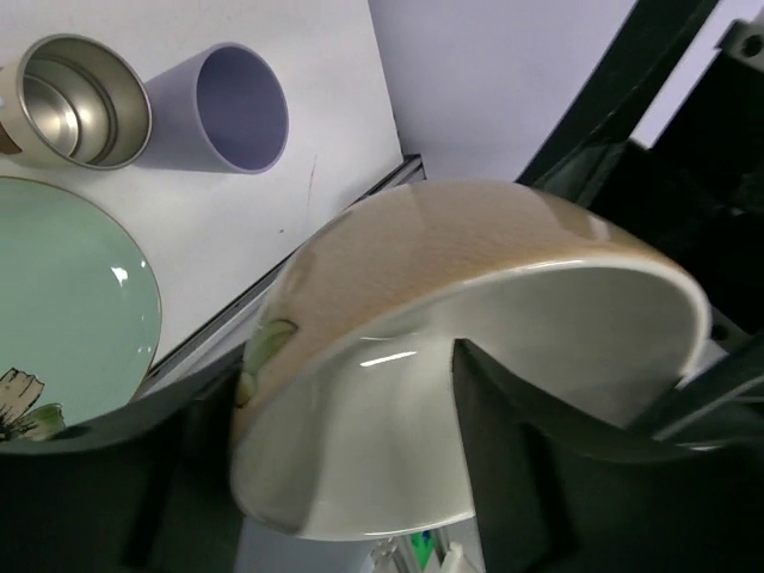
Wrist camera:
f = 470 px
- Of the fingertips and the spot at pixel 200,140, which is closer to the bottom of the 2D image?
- The fingertips are closer to the bottom edge than the spot at pixel 200,140.
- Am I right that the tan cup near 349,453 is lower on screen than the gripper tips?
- Yes.
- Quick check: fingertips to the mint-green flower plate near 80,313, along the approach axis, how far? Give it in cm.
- 12.5 centimeters along the approach axis.
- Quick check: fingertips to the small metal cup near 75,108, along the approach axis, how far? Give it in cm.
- 23.7 centimeters along the approach axis.
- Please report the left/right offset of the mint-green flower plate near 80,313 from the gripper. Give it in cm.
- 22.3 centimeters left.
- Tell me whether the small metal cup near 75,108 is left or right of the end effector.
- Pretty sure it's left.
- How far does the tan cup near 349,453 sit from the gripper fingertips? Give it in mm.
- Close to 35 millimeters.
